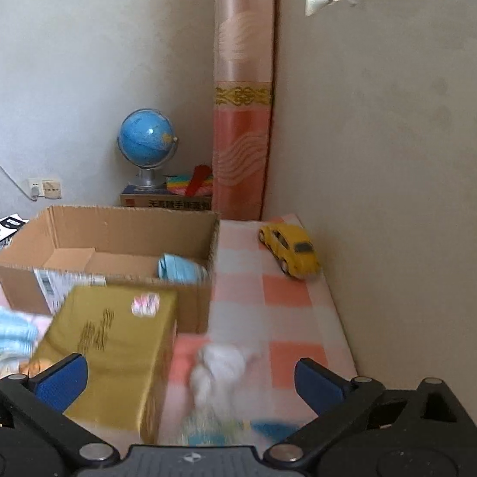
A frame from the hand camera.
Operator: Suppose a lens blur is added that grows stronger with distance from the camera. Which of the yellow toy car at (288, 242) or the globe at (146, 140) would be less blurred?
Robot: The yellow toy car.
Operator: Looking at the front of a transparency of this image, is the yellow toy car at (288, 242) on the right or left of the globe at (146, 140)?
Robot: Right.
Operator: If you stood beside the camera facing the same way as the lens, which side is the globe at (146, 140) on, left or right?
Robot: Left.
Operator: When painting this scene from back to front, would the yellow toy car at (288, 242) be painted after the globe at (146, 140)?
Robot: Yes.
